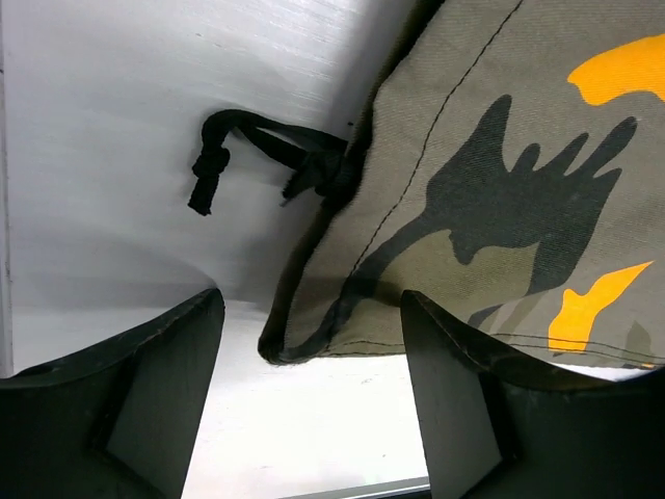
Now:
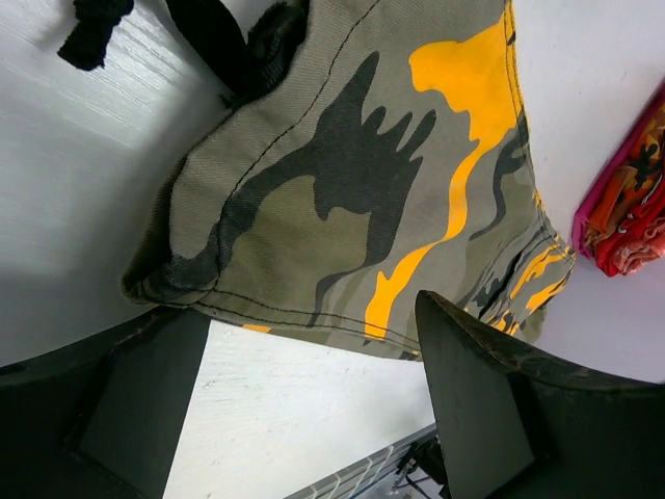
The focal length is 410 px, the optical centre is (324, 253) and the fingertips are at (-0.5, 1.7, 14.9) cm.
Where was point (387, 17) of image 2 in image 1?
[500, 68]
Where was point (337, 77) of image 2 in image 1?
[440, 145]
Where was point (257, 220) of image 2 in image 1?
[380, 285]
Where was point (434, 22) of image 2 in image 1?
[591, 39]
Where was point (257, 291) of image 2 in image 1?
[375, 335]
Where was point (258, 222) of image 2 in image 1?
[382, 286]
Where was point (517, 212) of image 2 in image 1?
out of view
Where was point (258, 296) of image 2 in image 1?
[376, 338]
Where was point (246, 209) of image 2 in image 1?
[369, 279]
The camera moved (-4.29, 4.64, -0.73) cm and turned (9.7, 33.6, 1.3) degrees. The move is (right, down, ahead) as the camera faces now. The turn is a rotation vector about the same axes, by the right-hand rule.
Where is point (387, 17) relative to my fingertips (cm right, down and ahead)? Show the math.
In image 1: (500, 68)
Lens distortion: small
With the camera's turn undone = (500, 68) rotated by (-9.7, -33.6, -1.3) degrees = (243, 155)
Shift in x = 243 − 387 = -144 px
Pixels from centre = 243 − 324 = -81 px
Depth = (focal length × move right − pixels from centre × move ahead) ÷ shift = (410 × (-4.29) − (-81) × (-0.73)) ÷ (-144) = (-1758.9 − 59.13) ÷ (-144) = -1818.03 ÷ (-144) = 12.6 cm
Right of the camera ≈ 1.9 cm
Down from the camera ≈ -7.4 cm
Offset = (right, down, depth) − fingertips = (1.9, -7.4, 12.6) − (-0.5, 1.7, 14.9) = (2.4, -9.1, -2.3) cm
Between the fingers? no
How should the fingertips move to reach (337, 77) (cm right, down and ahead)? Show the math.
In image 1: (440, 145)
Lens distortion: small
With the camera's turn undone = (440, 145) rotated by (-9.7, -33.6, -1.3) degrees = (190, 218)
Shift in x = 190 − 337 = -147 px
Pixels from centre = 190 − 324 = -134 px
Depth = (focal length × move right − pixels from centre × move ahead) ÷ shift = (410 × (-4.29) − (-134) × (-0.73)) ÷ (-147) = (-1758.9 − 97.82) ÷ (-147) = -1856.72 ÷ (-147) = 12.6 cm
Right of the camera = (x − centre x) × depth ÷ focal length = (337 − 324) × 12.6 ÷ 410 = 0.4 cm
Down from the camera = (y − centre y) × depth ÷ focal length = (77 − 253) × 12.6 ÷ 410 = -5.4 cm
Offset = (right, down, depth) − fingertips = (0.4, -5.4, 12.6) − (-0.5, 1.7, 14.9) = (0.9, -7.1, -2.3) cm
Between the fingers? no
